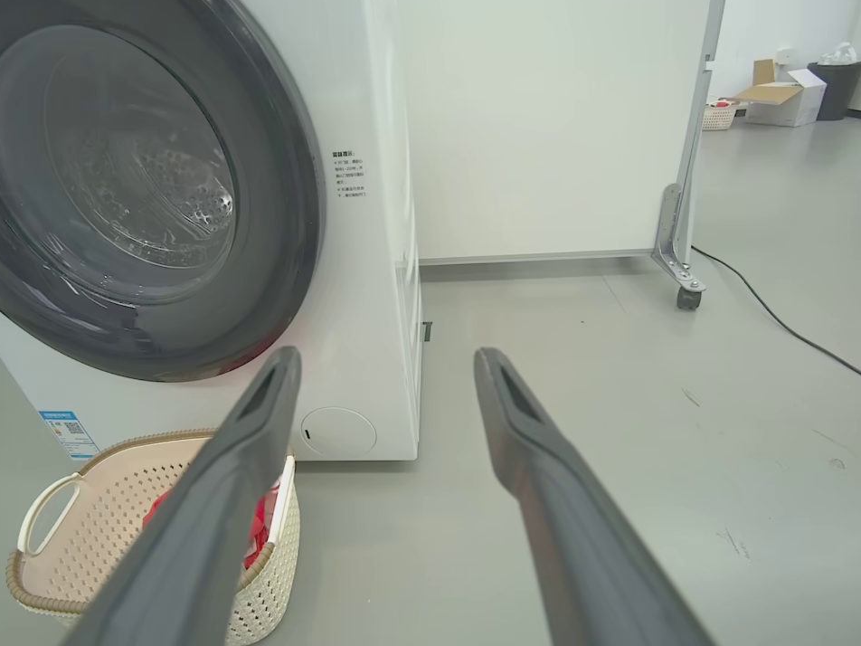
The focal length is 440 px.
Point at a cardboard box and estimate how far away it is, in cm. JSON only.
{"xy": [786, 101], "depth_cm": 223.9}
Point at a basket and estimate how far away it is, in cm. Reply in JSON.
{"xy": [58, 572], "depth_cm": 48.8}
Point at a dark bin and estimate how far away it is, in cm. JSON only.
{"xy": [837, 74], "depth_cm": 212.3}
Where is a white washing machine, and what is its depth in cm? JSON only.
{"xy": [150, 137], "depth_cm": 47.3}
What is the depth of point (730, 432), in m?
0.654
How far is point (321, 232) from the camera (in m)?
0.459
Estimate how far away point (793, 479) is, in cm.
57.2
